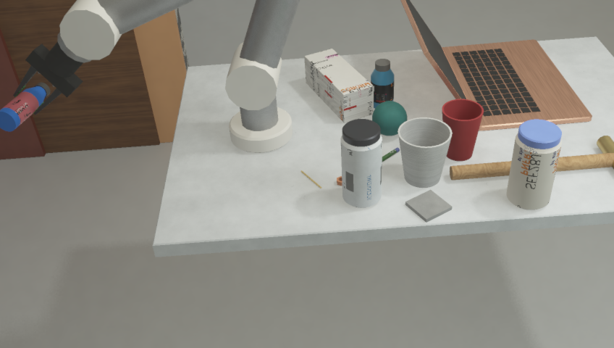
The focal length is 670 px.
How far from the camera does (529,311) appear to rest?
1788mm

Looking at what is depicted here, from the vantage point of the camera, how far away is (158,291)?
6.303ft

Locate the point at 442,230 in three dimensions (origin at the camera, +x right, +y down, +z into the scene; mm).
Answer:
(221, 93, 1101)

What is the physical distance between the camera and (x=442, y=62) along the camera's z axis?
4.278ft

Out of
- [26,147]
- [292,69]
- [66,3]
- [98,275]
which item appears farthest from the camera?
[26,147]

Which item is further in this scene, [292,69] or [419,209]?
[292,69]

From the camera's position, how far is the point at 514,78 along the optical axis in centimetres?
141.0

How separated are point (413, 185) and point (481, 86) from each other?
0.348 metres

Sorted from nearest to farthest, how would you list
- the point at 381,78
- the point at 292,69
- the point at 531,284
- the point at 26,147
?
1. the point at 381,78
2. the point at 292,69
3. the point at 531,284
4. the point at 26,147

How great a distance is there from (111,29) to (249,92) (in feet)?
0.841

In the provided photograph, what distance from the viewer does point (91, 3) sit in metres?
1.117

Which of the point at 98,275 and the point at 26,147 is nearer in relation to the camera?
the point at 98,275

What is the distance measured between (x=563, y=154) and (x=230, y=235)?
0.616m

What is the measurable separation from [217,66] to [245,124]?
334mm

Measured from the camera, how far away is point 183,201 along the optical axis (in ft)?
3.855

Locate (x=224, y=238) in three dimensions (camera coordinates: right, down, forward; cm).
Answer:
(-13.4, 10.5, 109.3)

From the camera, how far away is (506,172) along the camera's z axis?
3.815ft

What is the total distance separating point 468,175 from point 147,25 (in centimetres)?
142.0

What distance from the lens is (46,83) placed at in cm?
232.1

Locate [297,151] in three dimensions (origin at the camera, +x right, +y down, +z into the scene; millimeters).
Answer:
(-18, -42, 1271)

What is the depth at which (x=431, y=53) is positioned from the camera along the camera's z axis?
3.970 ft

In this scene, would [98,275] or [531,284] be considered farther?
[98,275]

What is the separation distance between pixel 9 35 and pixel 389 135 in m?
1.512
